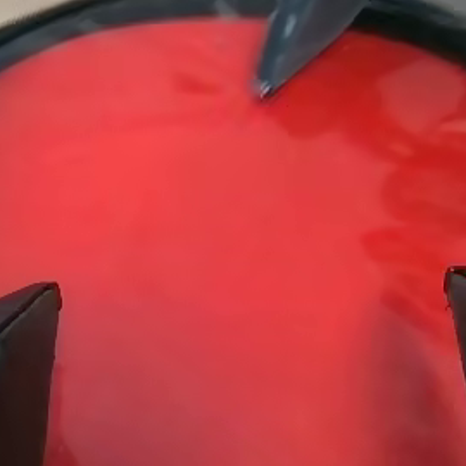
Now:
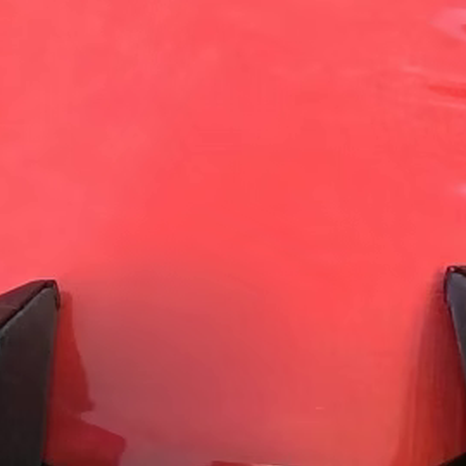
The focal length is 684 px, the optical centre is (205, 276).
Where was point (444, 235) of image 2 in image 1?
out of view
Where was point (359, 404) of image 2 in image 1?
out of view
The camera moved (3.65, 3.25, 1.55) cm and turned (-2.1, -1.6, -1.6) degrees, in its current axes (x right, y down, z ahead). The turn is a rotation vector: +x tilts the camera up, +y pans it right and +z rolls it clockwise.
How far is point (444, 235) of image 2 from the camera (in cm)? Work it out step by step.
Same point in image 1: out of view, so can't triangulate
Depth by eye ≈ 14.1 cm
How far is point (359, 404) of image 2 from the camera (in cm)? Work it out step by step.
Same point in image 1: out of view, so can't triangulate
Depth by eye ≈ 12.1 cm
